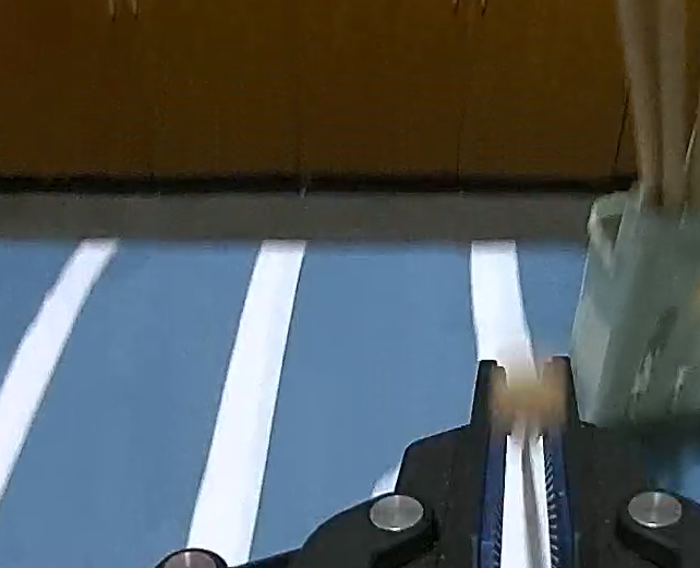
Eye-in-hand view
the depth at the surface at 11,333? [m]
0.38
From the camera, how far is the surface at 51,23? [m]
1.40
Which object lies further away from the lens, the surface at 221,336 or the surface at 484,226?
surface at 484,226
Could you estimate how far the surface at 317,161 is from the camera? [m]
1.59
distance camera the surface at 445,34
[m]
1.35
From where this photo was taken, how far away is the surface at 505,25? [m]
1.32
